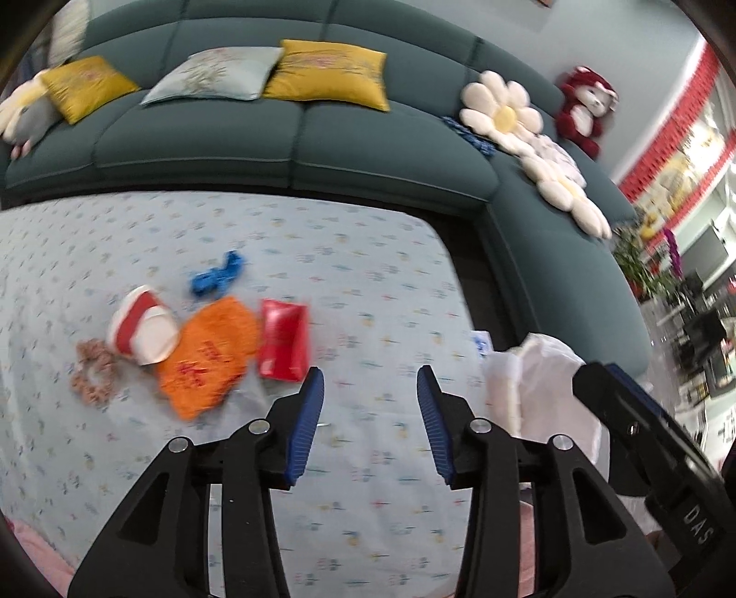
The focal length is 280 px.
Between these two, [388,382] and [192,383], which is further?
[388,382]

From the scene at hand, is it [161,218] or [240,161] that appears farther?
[240,161]

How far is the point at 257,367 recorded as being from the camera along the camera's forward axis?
0.259 meters

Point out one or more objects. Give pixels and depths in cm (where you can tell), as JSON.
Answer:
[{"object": "red packet", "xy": [283, 340], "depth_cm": 28.2}, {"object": "pale flowered tablecloth", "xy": [377, 275], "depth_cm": 39.4}, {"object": "crushed red-and-white cup", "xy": [140, 326], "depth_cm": 19.6}, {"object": "pink scrunchie", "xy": [92, 373]}, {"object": "orange bag", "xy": [209, 359], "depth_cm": 24.6}, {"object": "blue wrapper", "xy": [215, 278], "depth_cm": 29.7}]

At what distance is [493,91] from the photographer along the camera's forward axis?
3.288 feet

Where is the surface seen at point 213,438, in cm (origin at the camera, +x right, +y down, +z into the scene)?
(-15.2, 13.6, 22.3)

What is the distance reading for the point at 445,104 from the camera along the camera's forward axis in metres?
1.058

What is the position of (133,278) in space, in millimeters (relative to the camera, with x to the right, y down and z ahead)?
(-306, -28, 274)

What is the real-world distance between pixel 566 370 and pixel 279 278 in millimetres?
501

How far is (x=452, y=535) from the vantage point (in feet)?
0.747

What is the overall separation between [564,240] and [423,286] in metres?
0.668

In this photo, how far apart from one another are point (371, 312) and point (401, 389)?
105 mm

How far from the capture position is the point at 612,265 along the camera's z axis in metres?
0.820

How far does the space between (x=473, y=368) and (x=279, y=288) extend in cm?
27.2

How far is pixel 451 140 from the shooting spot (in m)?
0.881

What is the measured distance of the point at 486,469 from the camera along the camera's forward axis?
0.195 feet

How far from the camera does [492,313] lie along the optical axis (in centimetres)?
105.9

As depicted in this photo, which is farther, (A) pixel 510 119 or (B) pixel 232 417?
(A) pixel 510 119
